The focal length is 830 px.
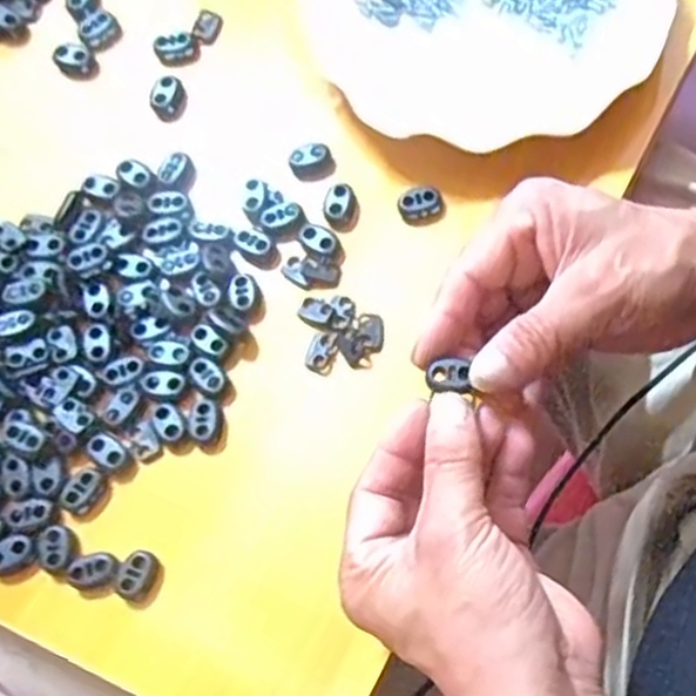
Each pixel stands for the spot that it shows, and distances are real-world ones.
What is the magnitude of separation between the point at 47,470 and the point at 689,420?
320 mm

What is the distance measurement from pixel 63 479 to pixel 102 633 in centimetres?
7.2

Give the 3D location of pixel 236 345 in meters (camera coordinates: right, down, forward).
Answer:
(-0.049, 0.002, 0.418)

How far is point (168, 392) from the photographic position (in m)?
0.412

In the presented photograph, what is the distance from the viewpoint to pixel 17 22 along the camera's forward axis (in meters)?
0.528

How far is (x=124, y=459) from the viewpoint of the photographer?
40.3 cm

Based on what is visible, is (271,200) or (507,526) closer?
(507,526)

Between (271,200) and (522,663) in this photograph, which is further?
(271,200)

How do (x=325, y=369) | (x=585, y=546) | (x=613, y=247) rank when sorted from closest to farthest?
(x=613, y=247)
(x=325, y=369)
(x=585, y=546)

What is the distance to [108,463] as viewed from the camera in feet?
1.318

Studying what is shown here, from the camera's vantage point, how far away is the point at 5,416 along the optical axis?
42.3 centimetres

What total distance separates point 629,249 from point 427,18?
0.712ft

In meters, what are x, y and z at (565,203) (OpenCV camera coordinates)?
(0.087, -0.056, 0.331)

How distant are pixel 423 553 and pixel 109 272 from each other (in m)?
0.233

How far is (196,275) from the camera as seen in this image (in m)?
0.434

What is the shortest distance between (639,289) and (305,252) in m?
0.176

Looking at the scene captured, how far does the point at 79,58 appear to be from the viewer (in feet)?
1.651

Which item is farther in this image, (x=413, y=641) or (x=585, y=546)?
(x=585, y=546)

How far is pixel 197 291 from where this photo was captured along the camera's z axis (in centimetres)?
43.0

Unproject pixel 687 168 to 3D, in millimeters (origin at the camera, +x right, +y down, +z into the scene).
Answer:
(191, -100, 462)

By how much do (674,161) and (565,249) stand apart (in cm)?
18.0

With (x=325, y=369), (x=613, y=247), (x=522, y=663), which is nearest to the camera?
(x=522, y=663)

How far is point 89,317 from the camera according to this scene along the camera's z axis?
0.436 metres
